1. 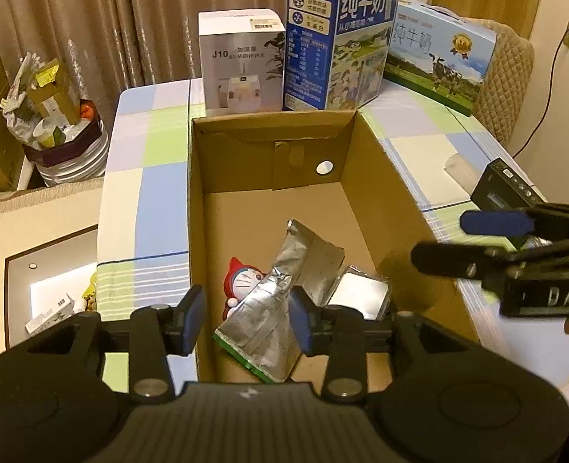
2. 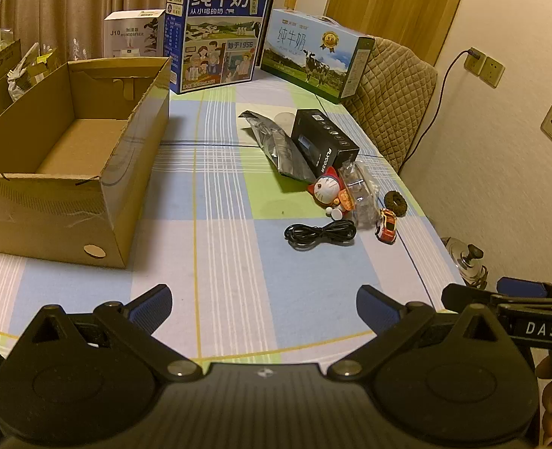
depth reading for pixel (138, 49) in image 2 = 49.0 cm.
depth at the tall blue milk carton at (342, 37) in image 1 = 44.2 cm.
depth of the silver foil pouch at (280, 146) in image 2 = 41.2 cm.
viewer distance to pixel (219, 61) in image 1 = 45.8 cm.
